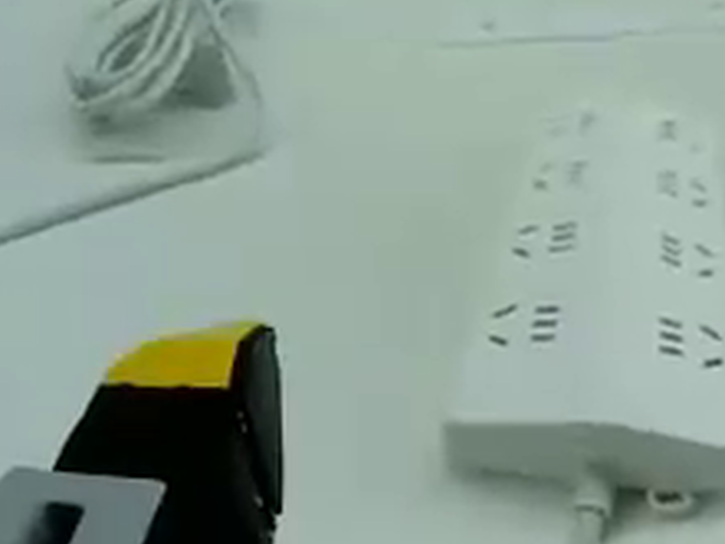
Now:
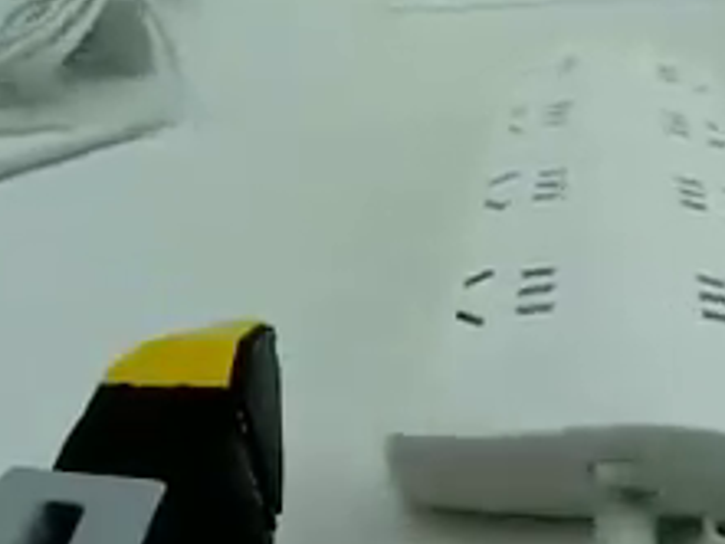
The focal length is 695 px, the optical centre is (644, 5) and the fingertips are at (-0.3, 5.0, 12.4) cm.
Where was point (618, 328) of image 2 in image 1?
[599, 355]
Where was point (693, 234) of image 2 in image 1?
[666, 284]
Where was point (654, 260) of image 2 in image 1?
[632, 304]
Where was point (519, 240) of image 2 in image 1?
[536, 283]
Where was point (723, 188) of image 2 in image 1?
[696, 245]
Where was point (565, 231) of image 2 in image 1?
[570, 277]
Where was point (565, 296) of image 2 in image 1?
[565, 329]
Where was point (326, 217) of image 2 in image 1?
[389, 247]
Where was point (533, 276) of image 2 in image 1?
[543, 312]
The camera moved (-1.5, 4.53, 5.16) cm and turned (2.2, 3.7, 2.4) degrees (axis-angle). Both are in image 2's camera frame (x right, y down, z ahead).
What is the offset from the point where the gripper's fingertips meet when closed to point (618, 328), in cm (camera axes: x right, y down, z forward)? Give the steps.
In image 1: (599, 355)
Lens distortion: too large to triangulate
Estimated depth ~ 12.8 cm
Right of the camera ~ -0.5 cm
Down from the camera ~ 6.4 cm
From the fingertips = (right, down, depth) - fingertips = (-0.5, 6.4, 12.8) - (-0.3, 5.0, 12.4) = (-0.2, 1.4, 0.4) cm
Between the fingers? maybe
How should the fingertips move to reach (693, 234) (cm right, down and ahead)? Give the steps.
In image 1: (666, 284)
Lens distortion: too large to triangulate
Estimated depth ~ 16.7 cm
Right of the camera ~ 1.2 cm
Down from the camera ~ 5.7 cm
From the fingertips = (right, down, depth) - fingertips = (1.2, 5.7, 16.7) - (-0.3, 5.0, 12.4) = (1.5, 0.7, 4.3) cm
Between the fingers? no
